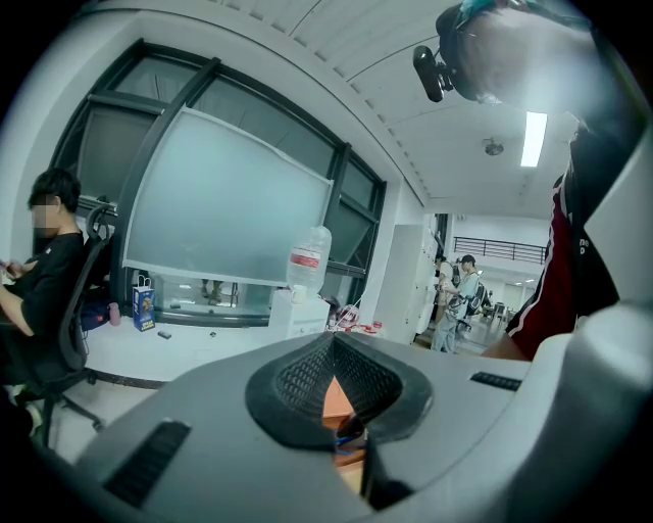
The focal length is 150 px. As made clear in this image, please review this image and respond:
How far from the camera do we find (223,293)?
1250mm

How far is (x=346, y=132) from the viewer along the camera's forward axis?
4.849ft

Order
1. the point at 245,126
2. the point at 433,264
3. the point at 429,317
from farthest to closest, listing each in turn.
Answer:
the point at 429,317 → the point at 433,264 → the point at 245,126

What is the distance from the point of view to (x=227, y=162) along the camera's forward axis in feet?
3.215

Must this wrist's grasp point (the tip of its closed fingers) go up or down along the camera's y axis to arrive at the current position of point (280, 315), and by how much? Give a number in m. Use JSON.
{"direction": "down", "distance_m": 0.306}

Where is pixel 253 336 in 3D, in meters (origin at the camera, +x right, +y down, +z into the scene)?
(-0.619, 0.639, 1.132)

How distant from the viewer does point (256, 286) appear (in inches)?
57.25

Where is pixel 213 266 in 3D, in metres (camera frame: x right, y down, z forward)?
(-0.910, 0.051, 1.066)

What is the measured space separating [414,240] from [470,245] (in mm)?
6470

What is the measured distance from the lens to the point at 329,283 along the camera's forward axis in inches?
96.08

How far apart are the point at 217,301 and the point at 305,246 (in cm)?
103.5

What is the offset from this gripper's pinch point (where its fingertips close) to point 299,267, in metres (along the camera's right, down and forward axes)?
(-0.185, -0.008, 0.834)

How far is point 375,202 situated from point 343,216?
796 mm

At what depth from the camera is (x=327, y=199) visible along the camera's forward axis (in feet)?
5.474

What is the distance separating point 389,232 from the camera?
2.101 metres

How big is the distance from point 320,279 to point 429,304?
2.371 meters

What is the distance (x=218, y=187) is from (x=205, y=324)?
109.2 centimetres

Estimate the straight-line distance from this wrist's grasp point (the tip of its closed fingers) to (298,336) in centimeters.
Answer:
92.7

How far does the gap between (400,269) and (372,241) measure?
0.591m

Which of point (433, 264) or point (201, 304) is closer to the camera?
point (201, 304)

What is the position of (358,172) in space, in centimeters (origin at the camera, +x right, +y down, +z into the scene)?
(45.2, -129.9, 208.6)

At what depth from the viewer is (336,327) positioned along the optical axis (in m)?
1.578

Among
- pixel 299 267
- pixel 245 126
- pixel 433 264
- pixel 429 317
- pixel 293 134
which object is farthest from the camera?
pixel 429 317

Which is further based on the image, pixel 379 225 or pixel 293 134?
pixel 379 225

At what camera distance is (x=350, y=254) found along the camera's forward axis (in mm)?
2356

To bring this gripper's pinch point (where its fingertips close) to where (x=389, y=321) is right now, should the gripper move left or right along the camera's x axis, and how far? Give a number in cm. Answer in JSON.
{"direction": "right", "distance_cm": 78.0}

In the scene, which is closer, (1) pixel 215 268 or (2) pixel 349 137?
(1) pixel 215 268
